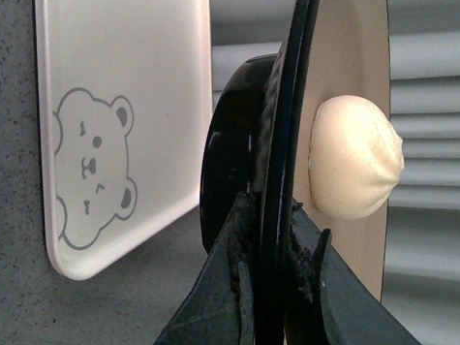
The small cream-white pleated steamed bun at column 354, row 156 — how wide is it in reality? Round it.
My estimate is 4 cm.
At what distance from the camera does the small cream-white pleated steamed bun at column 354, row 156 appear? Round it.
Around 16 cm.
